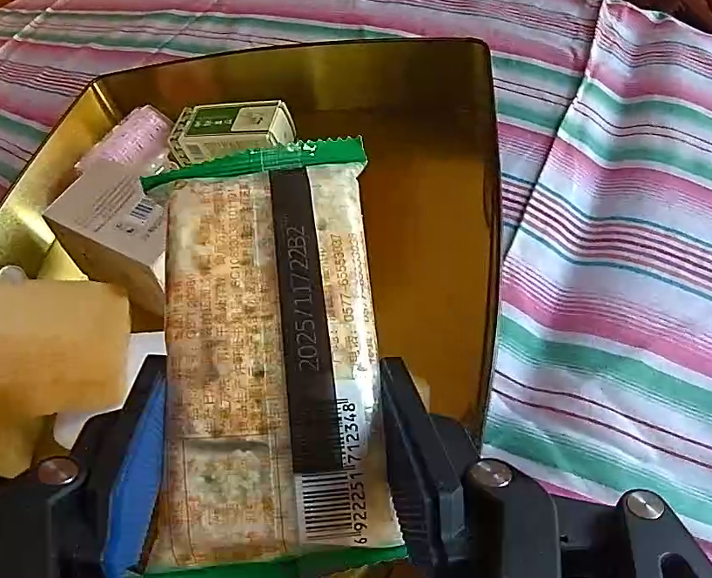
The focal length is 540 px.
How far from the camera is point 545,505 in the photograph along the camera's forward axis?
0.075 meters

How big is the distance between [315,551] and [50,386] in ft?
0.450

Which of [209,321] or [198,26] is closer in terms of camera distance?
[209,321]

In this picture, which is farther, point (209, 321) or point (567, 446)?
point (567, 446)

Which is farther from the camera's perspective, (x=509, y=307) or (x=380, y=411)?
(x=509, y=307)

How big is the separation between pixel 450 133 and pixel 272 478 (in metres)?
0.249

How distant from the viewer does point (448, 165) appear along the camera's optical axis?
29.1cm

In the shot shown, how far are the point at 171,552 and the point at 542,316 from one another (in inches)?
7.72

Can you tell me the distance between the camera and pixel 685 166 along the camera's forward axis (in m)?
0.262

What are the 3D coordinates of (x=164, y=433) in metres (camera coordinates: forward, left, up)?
(0.102, 0.038, -0.030)

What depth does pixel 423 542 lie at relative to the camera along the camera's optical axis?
0.078 meters

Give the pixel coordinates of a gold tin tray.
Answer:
(488, 177)

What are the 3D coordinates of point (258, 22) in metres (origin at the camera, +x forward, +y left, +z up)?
(0.419, 0.079, 0.231)

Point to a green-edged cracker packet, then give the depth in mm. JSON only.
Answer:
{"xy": [271, 359], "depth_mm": 109}

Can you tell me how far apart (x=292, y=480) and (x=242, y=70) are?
28.1cm

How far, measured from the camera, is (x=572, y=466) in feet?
0.644

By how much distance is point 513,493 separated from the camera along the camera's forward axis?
78 millimetres

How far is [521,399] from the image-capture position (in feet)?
0.727

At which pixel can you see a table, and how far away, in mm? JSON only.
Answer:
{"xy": [710, 177], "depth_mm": 256}

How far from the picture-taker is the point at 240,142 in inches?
11.57
